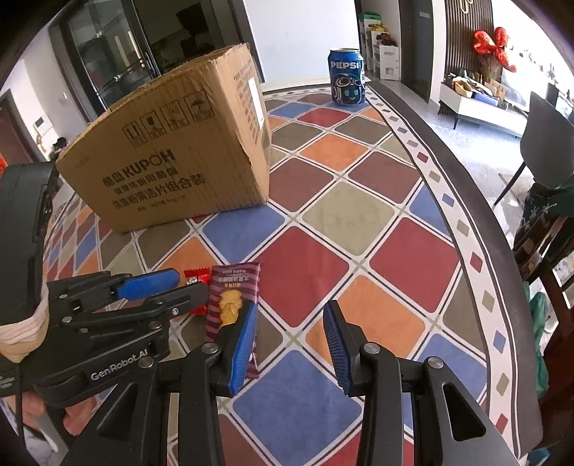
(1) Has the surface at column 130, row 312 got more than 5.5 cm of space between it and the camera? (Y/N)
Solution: Y
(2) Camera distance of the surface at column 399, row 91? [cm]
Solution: 206.7 cm
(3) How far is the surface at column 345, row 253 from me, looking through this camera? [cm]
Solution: 17.7 cm
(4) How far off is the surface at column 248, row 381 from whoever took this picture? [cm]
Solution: 13.4 cm
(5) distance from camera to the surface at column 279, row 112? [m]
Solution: 0.352 m
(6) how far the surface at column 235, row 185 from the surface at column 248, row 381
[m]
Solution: 0.164 m
